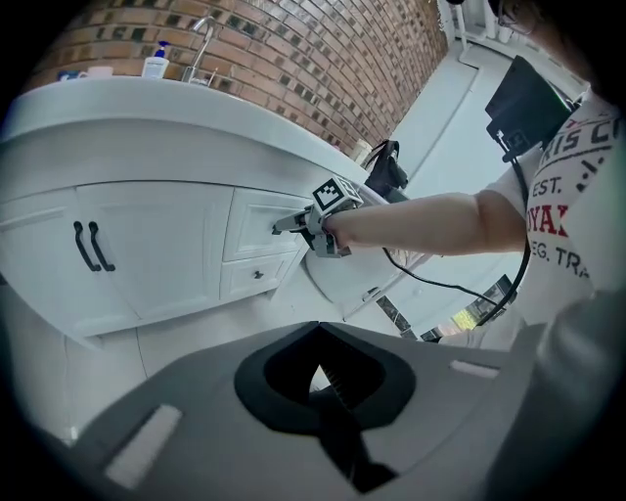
Query: What's the distance from my viewpoint to point (268, 199) in cm? Reply in plain English.
Result: It's roughly 33.8 cm from the lens.
Query: the depth at point (364, 233) in cm? Reply in plain English.
Result: It's roughly 25.9 cm from the lens.
Query: I want to know how far point (268, 199) is from point (397, 122). In cm, please. Reply in plain English.
Result: The distance is about 152.8 cm.
Query: Report the depth value at point (253, 135). In cm, please. Reply in plain English.
Result: Roughly 19.4 cm from the viewpoint.
Query: Depth of point (357, 123) minus depth of point (280, 122) in cm? Reply in plain English.
Result: Close to 63.9 cm.
Query: Depth of point (397, 122) from the viewer in cm? Reply in plain English.
Result: 101.6 cm from the camera.
Query: So how far away from us is point (290, 236) in this picture in cm? Reply in plain English.
Result: I'd say 48.3 cm.
Query: How far apart, point to point, are point (364, 233) and point (357, 123) in cm? Reply in plain English.
Result: That's roughly 105.2 cm.
